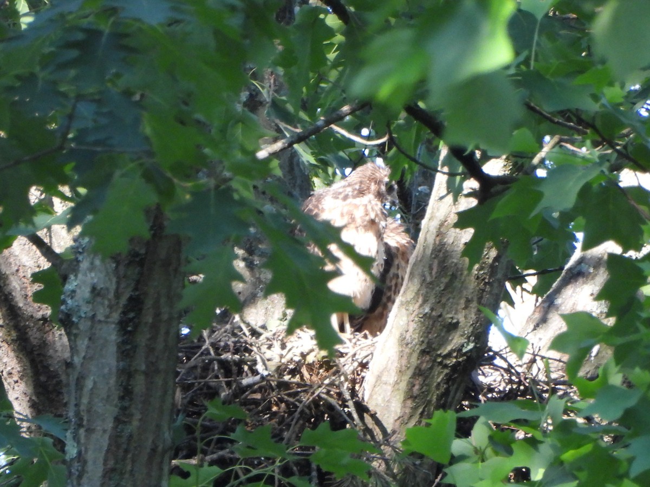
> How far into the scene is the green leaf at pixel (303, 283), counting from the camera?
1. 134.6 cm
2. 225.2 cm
1. 134.6 cm
